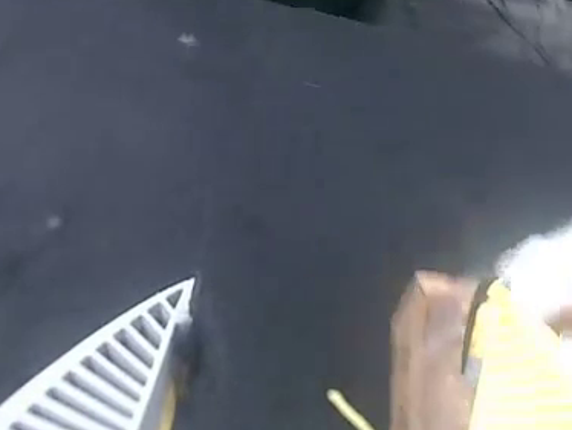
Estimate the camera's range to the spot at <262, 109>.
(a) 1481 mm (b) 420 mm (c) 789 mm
(b)
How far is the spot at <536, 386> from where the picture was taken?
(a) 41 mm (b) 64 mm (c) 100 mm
(c)
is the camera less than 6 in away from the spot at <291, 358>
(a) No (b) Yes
(a)
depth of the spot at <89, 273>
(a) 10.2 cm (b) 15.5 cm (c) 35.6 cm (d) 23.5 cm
(c)
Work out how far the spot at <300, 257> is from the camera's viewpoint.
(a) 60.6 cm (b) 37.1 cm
(b)
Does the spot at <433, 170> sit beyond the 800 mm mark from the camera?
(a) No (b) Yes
(a)
